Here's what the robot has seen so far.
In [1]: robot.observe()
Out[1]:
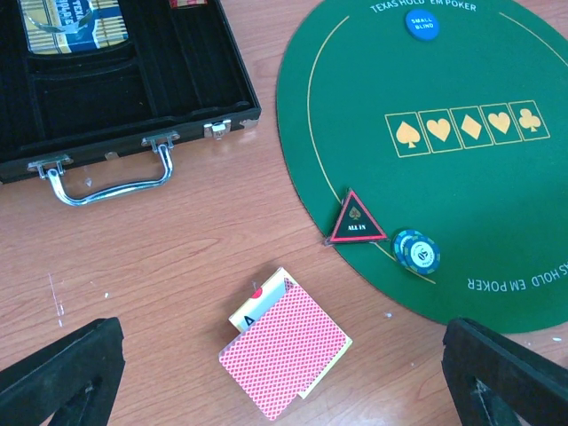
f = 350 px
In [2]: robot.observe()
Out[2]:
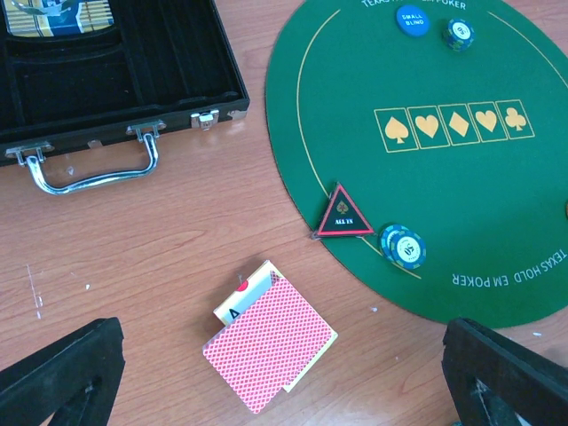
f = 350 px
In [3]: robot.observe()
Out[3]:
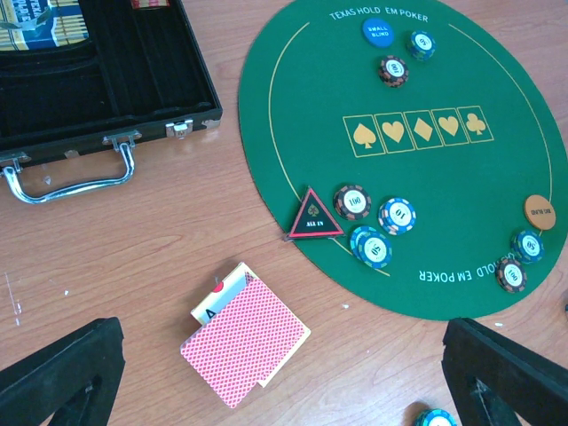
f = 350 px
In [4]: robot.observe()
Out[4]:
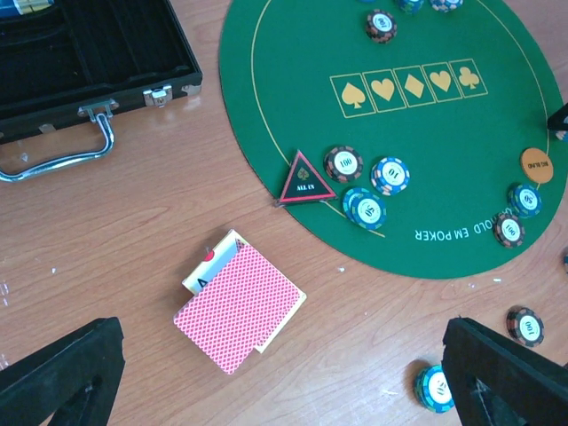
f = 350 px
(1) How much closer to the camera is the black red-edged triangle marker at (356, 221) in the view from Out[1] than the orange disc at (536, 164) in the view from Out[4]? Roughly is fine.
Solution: 10 cm.
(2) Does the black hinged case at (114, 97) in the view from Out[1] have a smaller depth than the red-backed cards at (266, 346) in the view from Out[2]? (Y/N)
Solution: N.
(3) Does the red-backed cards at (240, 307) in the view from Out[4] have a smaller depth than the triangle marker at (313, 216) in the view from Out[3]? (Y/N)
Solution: Y.
